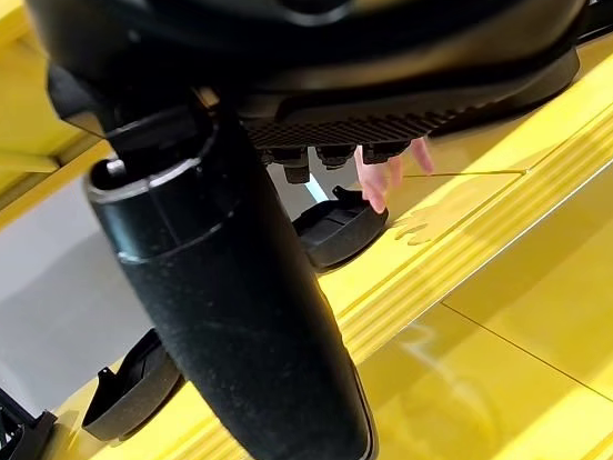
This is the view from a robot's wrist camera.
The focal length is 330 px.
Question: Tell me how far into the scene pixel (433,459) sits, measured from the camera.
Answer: I'd estimate 0.518 m.

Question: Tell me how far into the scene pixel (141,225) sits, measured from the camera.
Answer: I'd estimate 0.055 m.

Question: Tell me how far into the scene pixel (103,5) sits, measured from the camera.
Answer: I'd estimate 0.045 m.

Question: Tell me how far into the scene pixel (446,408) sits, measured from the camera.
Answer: I'd estimate 0.569 m.

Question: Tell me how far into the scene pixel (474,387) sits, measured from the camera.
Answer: I'd estimate 0.568 m.

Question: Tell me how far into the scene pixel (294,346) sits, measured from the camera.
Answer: I'd estimate 0.066 m.

